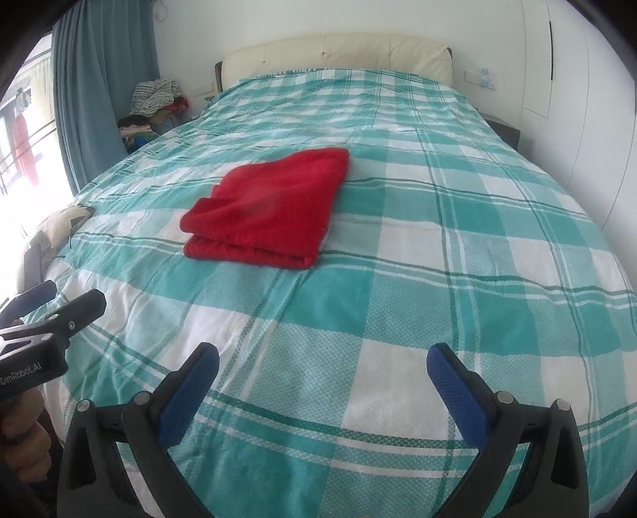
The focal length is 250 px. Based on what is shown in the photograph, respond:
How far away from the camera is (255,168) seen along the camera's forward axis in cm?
38.3

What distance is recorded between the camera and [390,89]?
40.21 inches

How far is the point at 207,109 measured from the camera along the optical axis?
1.339 metres

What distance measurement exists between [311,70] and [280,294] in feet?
5.010

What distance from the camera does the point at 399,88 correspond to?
1.025m

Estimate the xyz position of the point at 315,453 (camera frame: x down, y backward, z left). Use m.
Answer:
(0.116, -0.127, 0.004)

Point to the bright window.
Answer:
(24, 132)

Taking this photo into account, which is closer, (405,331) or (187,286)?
(405,331)

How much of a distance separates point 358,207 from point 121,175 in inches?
36.19

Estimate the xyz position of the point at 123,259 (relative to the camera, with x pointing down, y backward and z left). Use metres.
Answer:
(-0.023, -0.299, 0.318)

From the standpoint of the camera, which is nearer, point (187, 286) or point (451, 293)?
point (451, 293)

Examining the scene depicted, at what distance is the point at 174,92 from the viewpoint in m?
1.464

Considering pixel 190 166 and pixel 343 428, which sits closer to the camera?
pixel 343 428

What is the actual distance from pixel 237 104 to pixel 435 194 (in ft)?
4.676

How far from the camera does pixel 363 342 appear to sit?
7.31 inches

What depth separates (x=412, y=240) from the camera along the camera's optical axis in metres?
0.266

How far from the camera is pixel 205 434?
5.34 inches

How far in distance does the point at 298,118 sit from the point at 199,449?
3.284ft
